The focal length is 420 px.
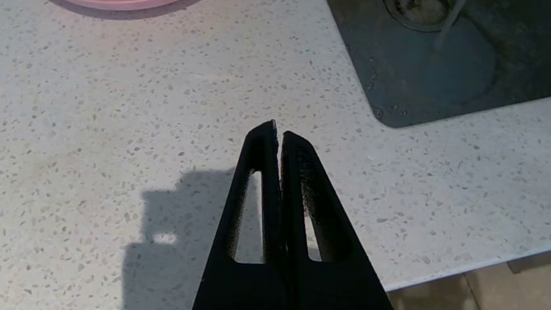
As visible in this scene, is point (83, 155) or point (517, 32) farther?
point (517, 32)

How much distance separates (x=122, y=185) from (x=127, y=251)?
43mm

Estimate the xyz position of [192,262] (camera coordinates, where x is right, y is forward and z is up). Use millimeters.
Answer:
(-51, 248, -65)

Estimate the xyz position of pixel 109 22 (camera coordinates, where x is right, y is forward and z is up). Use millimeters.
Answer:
(-127, 310, 101)

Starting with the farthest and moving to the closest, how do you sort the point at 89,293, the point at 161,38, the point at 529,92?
the point at 529,92 → the point at 161,38 → the point at 89,293

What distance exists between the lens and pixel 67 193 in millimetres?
255

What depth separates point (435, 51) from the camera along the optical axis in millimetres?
626

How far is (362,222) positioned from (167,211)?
0.405 feet

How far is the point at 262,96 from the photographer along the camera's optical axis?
299mm

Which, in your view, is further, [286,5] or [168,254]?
[286,5]

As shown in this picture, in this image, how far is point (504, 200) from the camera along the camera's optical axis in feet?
0.95

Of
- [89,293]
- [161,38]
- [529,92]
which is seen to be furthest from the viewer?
[529,92]

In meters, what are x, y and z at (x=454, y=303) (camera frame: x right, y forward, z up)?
(0.419, 1.034, -0.351)

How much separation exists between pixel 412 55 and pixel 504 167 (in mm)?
356

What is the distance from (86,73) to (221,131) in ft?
0.35

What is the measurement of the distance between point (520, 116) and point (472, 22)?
399mm

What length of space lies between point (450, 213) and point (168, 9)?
0.25 m

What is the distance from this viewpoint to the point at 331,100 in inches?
11.99

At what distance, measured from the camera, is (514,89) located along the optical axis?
2.005ft

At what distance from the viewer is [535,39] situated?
25.76 inches

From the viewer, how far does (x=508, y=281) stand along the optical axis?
3.564ft

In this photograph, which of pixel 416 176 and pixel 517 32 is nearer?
pixel 416 176

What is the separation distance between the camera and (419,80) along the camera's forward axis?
23.61 inches
